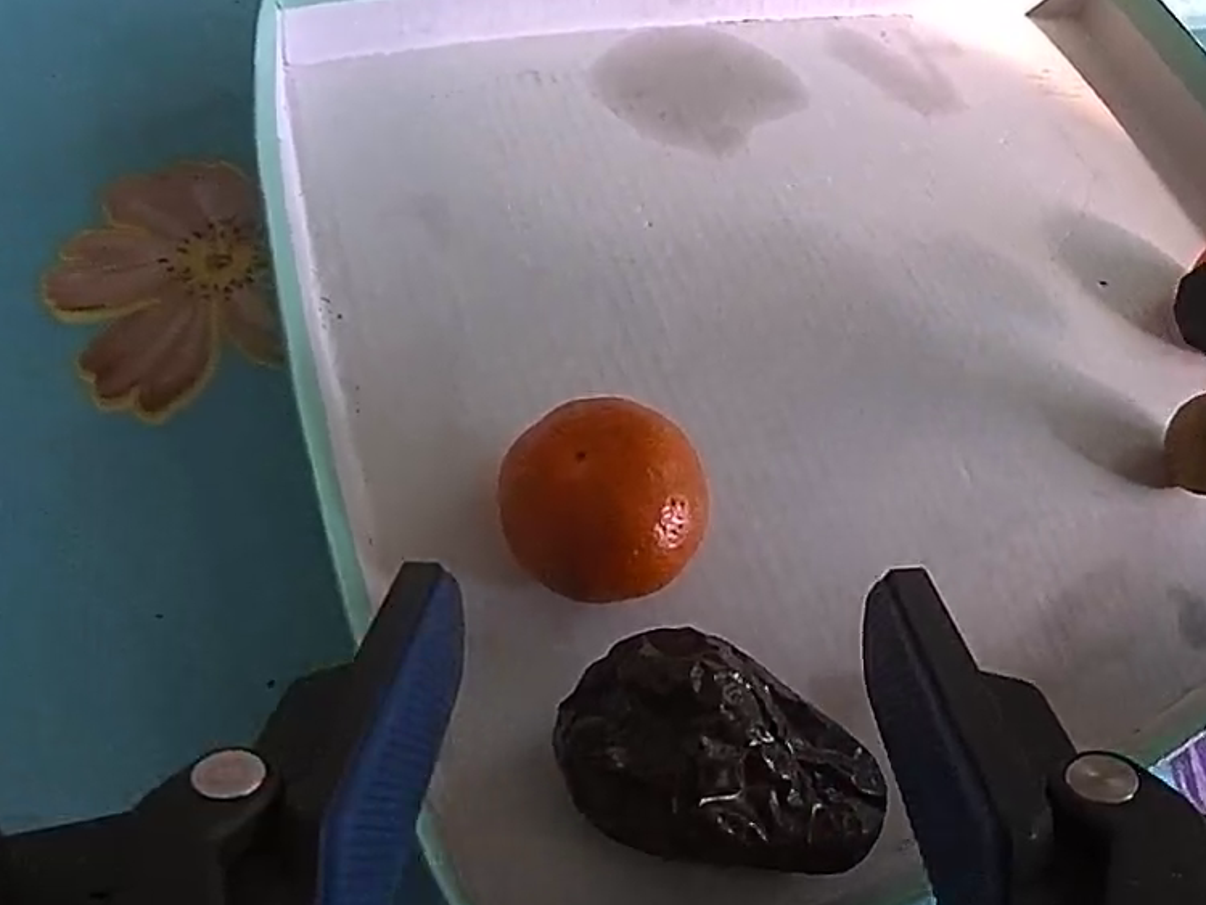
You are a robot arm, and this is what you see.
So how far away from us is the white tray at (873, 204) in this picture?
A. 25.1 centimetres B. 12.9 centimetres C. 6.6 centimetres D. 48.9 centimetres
A.
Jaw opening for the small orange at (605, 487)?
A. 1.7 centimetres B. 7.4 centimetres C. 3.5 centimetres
C.
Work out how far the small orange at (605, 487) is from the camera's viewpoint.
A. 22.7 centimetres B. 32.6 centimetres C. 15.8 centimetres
C.
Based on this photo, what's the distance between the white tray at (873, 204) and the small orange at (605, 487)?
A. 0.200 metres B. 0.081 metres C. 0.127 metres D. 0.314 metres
C.
